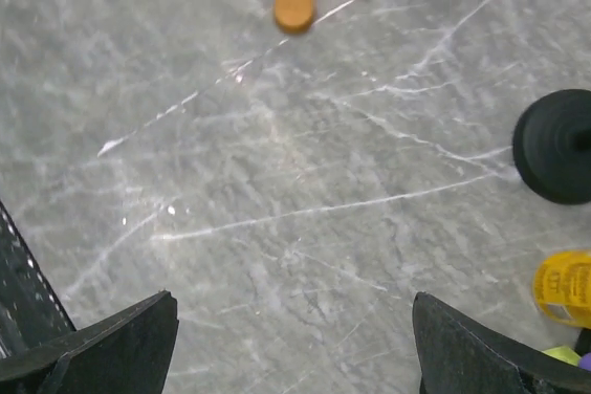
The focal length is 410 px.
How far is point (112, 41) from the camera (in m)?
0.398
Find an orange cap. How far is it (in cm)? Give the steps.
Pixel: (297, 18)
Edges: (275, 16), (312, 16)
Apparent span = 312 - 275 = 37 px
Physical span ~ 3.6 cm
Depth = focal length * physical span / apparent span = 410 * 3.6 / 37 = 39.9 cm
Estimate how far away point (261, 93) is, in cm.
39.5
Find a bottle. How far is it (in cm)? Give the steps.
Pixel: (584, 287)
Edges: (584, 250), (584, 327)
Apparent span = 327 - 250 = 77 px
Physical span ~ 6.2 cm
Depth = focal length * physical span / apparent span = 410 * 6.2 / 77 = 33.0 cm
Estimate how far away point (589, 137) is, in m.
0.357
